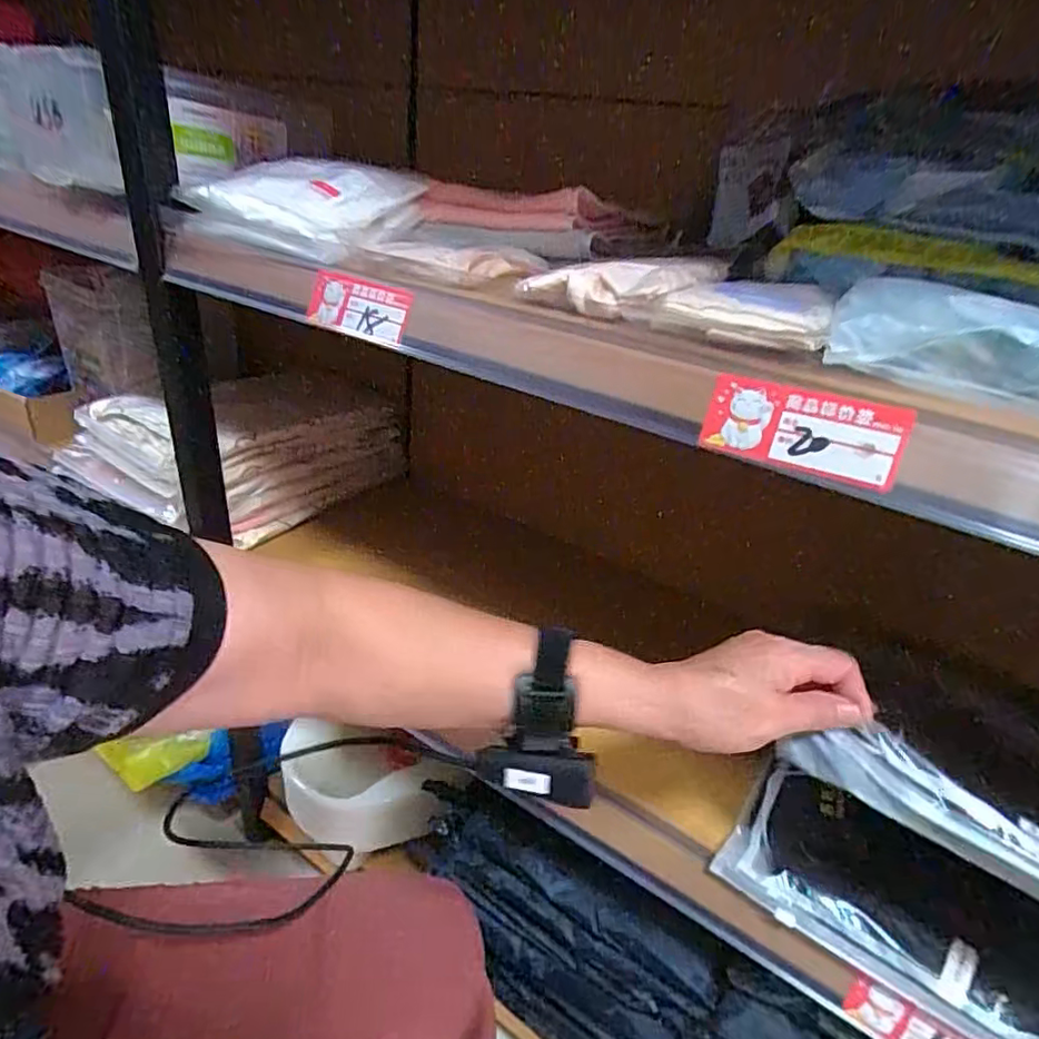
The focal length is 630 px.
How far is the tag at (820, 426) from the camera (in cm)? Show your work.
Edge pixels: (707, 407), (903, 453)
Real size ≈ 9.7 cm
Apparent size = √((903 - 707)² + (453 - 407)²) = 201 px
Distance from the camera = focal length × real size / apparent size = 630 × 9.7 / 201 = 30.4 cm
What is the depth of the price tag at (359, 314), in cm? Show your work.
Edge pixels: (311, 293), (407, 320)
Real size ≈ 6.7 cm
Apparent size = √((407 - 311)² + (320 - 293)²) = 100 px
Distance from the camera = focal length × real size / apparent size = 630 × 6.7 / 100 = 42.2 cm
